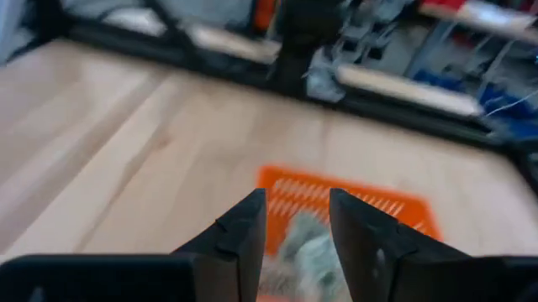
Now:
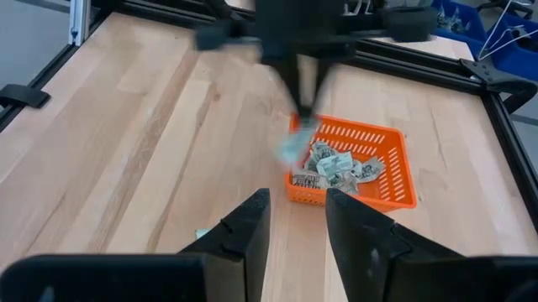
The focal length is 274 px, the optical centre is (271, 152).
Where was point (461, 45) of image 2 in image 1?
[468, 100]
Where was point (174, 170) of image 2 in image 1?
hidden
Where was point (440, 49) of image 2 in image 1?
[446, 103]
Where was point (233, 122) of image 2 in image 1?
[179, 177]
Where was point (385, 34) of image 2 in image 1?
moved
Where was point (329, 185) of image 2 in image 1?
[319, 289]
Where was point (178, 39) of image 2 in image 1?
[129, 72]
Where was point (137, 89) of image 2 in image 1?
[49, 126]
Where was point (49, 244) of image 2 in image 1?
out of view
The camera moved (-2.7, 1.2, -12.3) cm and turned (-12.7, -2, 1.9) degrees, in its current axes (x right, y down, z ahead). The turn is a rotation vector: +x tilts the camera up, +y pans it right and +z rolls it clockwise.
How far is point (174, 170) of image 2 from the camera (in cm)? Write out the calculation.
Same point in image 1: hidden, so can't triangulate
Depth ~ 34.1 cm
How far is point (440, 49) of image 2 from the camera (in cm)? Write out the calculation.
Same point in image 1: (446, 103)
Lens distortion: small
Without the rotation = (446, 103) rotated by (12.7, 2, -1.9) degrees = (470, 28)
Disparity in x = 470 - 440 = 30 px
Pixels from centre = 470 - 271 = 199 px
Depth = (focal length * move right - pixels from centre * move ahead) / disparity = (274 * (-2.7) - 199 * (-12.3)) / 30 = (-739.8 - (-2447.7)) / 30 = 1707.9 / 30 = 56.9 cm
